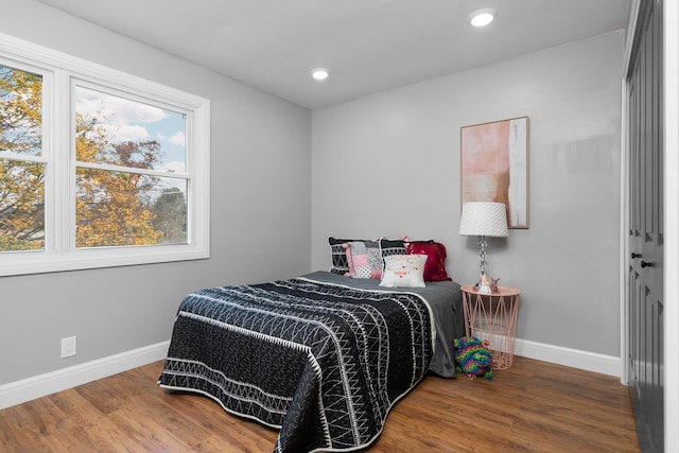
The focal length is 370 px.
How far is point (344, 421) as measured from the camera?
1789 mm

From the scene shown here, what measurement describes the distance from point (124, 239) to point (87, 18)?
1.58 meters

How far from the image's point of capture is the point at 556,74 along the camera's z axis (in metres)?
2.90

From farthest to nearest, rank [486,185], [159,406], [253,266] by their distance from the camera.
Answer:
[253,266] > [486,185] > [159,406]

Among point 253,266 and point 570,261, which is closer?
point 570,261

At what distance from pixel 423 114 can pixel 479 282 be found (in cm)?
168

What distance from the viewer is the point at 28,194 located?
7.84ft

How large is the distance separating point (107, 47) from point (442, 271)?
3.17 m

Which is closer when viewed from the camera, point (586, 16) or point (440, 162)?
point (586, 16)

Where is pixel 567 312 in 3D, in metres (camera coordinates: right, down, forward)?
(1.77, 0.67, 2.86)

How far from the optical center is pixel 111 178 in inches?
111

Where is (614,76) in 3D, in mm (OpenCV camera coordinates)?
(2000, -1087, 2674)

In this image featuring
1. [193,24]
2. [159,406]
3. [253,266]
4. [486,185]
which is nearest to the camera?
[159,406]

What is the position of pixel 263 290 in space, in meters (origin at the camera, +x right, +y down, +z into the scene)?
(-0.56, 0.47, 2.73)

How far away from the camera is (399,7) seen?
2.40 meters

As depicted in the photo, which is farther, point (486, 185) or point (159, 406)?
point (486, 185)

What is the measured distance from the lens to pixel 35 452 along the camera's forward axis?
178 centimetres

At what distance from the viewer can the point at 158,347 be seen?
301 cm

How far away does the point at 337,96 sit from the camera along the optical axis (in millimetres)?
4000

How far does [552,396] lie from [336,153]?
304cm

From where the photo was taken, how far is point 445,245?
11.3 ft

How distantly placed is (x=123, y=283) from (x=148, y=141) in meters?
1.17

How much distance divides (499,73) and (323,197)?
2.21 m
